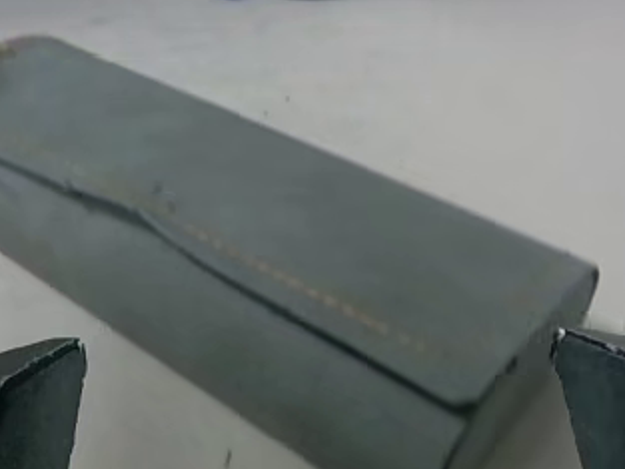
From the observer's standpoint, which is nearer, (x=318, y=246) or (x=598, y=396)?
(x=598, y=396)

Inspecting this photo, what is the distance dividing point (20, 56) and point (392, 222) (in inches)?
4.21

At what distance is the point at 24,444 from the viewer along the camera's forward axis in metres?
0.078

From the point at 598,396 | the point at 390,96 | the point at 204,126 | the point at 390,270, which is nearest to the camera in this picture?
the point at 598,396

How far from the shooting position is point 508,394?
0.423 ft

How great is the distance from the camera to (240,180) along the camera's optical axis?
0.156 meters

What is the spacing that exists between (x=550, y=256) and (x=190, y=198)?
2.61 inches

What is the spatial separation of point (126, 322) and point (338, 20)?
0.534 feet

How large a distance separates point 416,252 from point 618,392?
0.055 meters

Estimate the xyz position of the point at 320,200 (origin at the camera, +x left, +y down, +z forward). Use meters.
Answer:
(-0.001, -0.006, 0.152)

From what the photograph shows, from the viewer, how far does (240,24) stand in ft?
0.910

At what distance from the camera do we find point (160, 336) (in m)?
0.149

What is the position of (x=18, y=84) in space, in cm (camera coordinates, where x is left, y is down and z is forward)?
(7.0, -3.6, 18.2)

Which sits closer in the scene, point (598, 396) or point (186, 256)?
point (598, 396)

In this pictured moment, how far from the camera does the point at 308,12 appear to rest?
0.286 metres

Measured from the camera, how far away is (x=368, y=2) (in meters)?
0.294

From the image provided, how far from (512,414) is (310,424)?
0.038m

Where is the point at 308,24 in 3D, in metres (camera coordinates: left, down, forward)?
(0.002, -0.073, 0.279)

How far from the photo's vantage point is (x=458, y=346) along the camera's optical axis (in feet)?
0.402

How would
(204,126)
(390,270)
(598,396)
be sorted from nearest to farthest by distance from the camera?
(598,396) < (390,270) < (204,126)

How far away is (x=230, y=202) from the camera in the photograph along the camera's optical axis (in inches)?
5.92

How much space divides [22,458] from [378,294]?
0.069m

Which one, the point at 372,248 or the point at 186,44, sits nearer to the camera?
the point at 372,248
